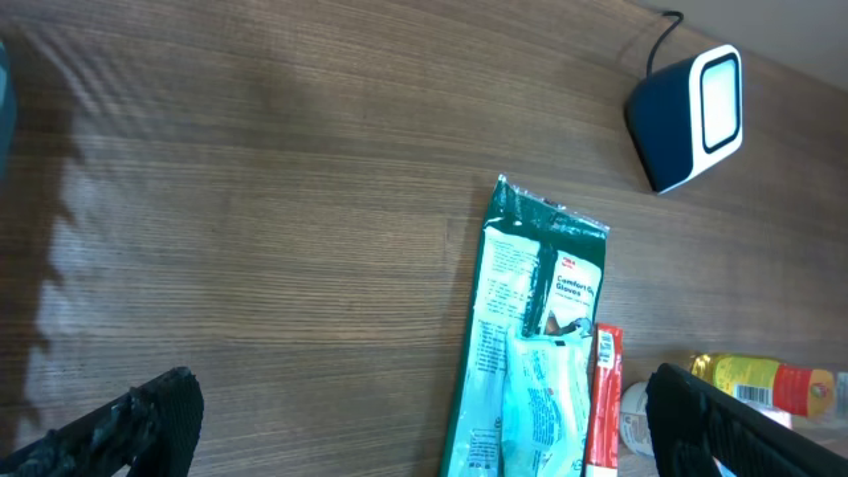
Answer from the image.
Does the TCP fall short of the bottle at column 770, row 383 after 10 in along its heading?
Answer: no
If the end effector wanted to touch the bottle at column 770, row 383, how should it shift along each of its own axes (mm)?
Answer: right by 309 mm / down by 211 mm / forward by 215 mm
